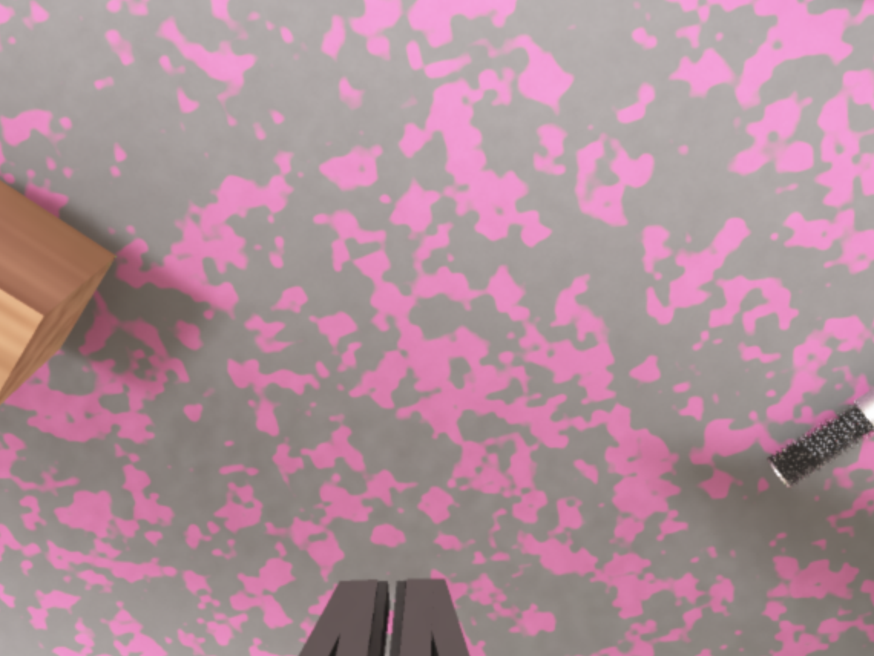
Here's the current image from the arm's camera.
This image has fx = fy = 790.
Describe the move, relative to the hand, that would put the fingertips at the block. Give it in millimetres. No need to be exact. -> About 64 mm left, 19 mm up and 48 mm forward.
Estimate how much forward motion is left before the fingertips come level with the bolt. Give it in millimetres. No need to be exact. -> 60 mm from the fingertips.
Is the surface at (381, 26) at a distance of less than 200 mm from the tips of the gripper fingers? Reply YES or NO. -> YES.
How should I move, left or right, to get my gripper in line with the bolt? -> My answer: right.
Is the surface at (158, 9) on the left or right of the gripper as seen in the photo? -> The answer is left.
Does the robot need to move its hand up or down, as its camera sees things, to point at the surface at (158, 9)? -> The answer is up.
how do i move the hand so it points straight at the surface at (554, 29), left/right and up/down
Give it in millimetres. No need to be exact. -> 24 mm right and 56 mm up, roughly.
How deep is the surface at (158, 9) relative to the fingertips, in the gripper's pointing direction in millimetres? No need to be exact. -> About 74 mm, forward only.
